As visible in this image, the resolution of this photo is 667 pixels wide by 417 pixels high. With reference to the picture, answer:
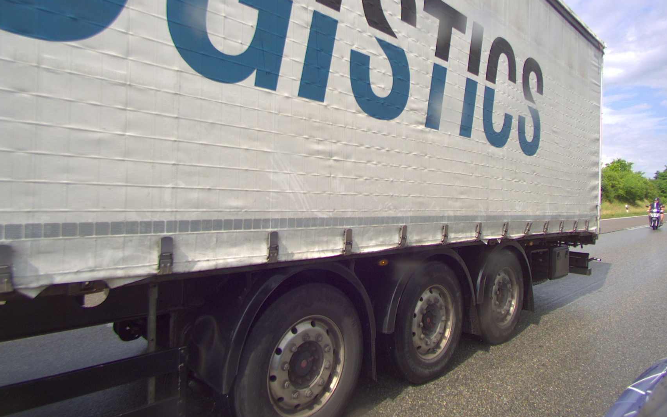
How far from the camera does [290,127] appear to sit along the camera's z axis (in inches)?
80.5

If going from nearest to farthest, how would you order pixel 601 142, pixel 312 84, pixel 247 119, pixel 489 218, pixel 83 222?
pixel 83 222 < pixel 247 119 < pixel 312 84 < pixel 489 218 < pixel 601 142

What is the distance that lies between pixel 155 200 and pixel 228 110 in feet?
1.67

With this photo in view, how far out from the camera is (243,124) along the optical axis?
6.02 feet

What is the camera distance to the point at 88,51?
4.86 ft

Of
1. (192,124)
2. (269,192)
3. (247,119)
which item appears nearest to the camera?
(192,124)

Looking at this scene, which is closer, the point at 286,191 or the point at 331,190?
the point at 286,191

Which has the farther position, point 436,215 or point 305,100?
point 436,215

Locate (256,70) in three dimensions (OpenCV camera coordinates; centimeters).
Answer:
(-38, -66, 190)

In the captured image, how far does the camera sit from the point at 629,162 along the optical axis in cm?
7242

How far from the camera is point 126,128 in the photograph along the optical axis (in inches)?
61.8

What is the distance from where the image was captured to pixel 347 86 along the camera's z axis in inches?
93.7

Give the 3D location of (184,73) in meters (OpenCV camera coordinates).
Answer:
(-0.67, -0.59, 1.73)

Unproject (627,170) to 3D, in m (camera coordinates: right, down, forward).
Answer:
(50.92, -6.38, 67.37)

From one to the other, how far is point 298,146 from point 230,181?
0.51 m

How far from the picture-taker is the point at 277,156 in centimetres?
195

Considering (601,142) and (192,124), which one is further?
(601,142)

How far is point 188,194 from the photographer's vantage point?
165 centimetres

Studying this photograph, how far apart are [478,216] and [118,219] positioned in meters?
2.78

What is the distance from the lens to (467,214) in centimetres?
324

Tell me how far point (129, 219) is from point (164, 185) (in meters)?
0.19

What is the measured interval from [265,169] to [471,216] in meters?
2.02

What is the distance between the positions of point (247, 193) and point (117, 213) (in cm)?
63
